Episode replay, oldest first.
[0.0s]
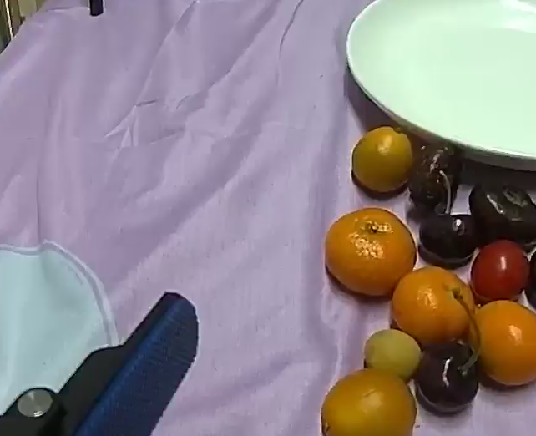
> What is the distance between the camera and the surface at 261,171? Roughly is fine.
About 32 cm.
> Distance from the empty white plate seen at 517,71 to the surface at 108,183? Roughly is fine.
About 31 cm.
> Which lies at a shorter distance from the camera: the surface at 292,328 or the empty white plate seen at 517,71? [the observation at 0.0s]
The surface at 292,328.
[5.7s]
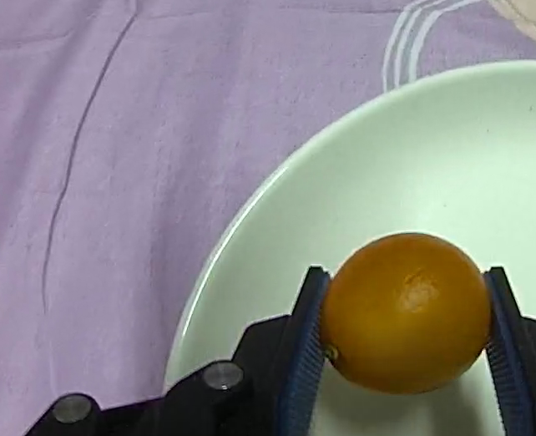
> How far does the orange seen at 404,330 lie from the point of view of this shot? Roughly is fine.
About 10 cm.
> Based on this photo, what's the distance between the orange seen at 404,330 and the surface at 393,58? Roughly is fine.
About 15 cm.
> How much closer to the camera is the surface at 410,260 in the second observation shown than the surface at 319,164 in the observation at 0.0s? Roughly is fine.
22 cm.
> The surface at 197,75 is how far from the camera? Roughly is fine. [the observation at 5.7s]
About 21 cm.
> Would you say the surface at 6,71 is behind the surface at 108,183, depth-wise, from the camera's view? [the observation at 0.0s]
Yes.
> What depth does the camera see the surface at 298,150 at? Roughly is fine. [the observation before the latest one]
About 33 cm.
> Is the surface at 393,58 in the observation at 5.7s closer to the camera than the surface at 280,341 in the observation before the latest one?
Yes.
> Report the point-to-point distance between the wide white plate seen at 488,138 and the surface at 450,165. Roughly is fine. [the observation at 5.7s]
About 2 cm.
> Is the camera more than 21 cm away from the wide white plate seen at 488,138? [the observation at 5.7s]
No.
